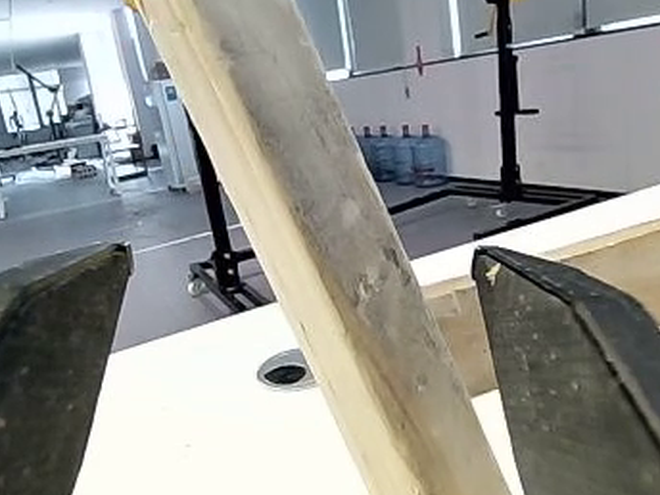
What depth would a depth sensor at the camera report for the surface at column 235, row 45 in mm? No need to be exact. 89 mm
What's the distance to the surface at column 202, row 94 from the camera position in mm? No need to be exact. 96 mm
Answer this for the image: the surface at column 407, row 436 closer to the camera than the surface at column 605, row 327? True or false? False
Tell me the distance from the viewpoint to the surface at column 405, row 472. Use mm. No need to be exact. 97 mm
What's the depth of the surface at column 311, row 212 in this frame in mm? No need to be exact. 91 mm
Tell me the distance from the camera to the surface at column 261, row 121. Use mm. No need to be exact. 90 mm
